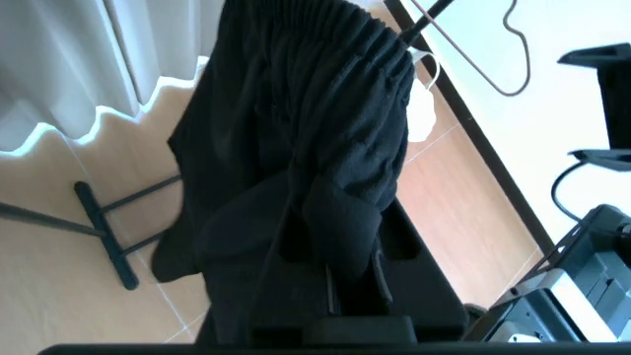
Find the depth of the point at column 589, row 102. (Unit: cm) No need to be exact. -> ~136 cm
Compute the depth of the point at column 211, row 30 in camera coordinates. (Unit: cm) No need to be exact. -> ~120 cm
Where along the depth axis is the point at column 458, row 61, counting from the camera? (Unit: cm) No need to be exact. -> ~173 cm
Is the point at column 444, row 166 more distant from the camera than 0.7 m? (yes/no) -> Yes
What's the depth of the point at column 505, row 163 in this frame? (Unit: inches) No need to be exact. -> ~71 in
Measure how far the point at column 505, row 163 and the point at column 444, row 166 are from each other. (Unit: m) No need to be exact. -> ~0.36 m
